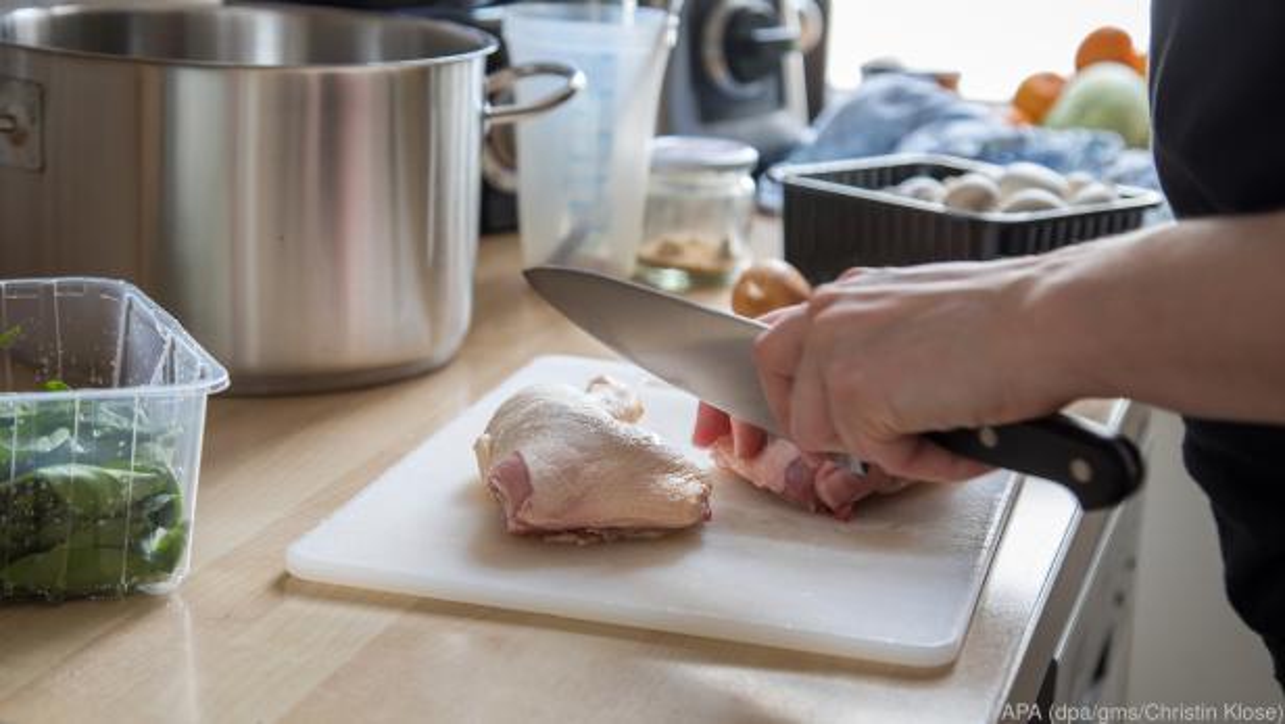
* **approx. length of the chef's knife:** 0.3 m.
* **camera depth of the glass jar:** 1.8 m.
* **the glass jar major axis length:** 0.1 m.
